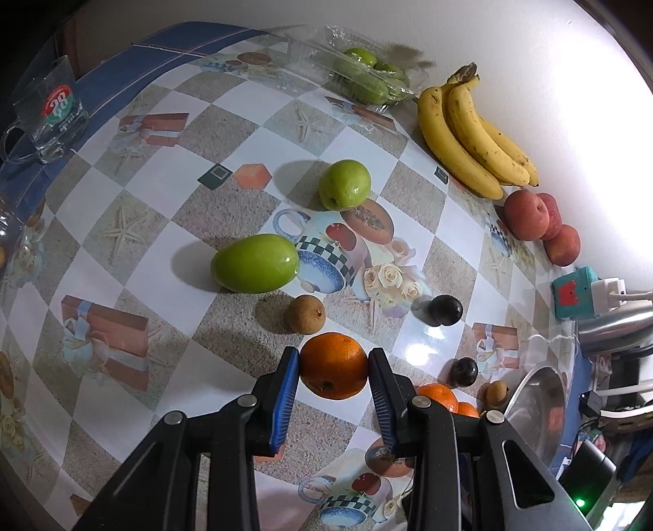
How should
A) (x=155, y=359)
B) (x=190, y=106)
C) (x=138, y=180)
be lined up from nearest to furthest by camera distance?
(x=155, y=359) → (x=138, y=180) → (x=190, y=106)

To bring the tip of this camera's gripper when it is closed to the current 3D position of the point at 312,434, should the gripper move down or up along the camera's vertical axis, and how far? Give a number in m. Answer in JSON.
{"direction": "down", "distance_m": 0.068}

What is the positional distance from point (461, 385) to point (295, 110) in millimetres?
316

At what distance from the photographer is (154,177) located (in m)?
0.16

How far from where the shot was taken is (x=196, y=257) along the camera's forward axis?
0.524ft

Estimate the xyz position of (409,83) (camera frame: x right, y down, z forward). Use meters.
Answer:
(0.110, -0.283, 0.249)

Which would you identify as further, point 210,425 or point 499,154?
point 499,154

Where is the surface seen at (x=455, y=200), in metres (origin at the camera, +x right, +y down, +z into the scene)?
(0.145, -0.101, 0.253)

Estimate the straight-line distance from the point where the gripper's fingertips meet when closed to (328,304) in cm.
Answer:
5.7

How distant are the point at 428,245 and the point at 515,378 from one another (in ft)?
0.65

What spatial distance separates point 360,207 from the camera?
212 mm

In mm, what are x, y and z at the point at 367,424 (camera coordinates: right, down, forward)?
(27, 103, 169)

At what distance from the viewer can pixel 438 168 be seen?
261mm

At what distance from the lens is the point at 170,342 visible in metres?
0.14

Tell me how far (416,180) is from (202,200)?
210 millimetres

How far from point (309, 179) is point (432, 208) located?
129 millimetres

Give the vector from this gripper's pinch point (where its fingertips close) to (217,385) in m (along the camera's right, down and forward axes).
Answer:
(-0.074, 0.029, 0.014)

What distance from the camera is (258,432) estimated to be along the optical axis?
6.5cm

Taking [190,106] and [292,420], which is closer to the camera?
[292,420]

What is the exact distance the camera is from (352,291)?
7.50 inches

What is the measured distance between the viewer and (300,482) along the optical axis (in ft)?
0.46

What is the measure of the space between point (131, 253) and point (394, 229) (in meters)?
0.22

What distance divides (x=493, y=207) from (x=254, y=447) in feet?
1.24

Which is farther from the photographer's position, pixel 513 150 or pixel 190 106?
pixel 513 150

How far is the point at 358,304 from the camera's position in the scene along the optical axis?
0.19 metres

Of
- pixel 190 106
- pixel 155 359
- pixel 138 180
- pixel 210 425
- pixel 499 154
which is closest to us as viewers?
pixel 210 425

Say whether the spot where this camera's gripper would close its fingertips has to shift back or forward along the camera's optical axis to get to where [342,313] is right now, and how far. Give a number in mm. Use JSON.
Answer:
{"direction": "forward", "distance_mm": 54}
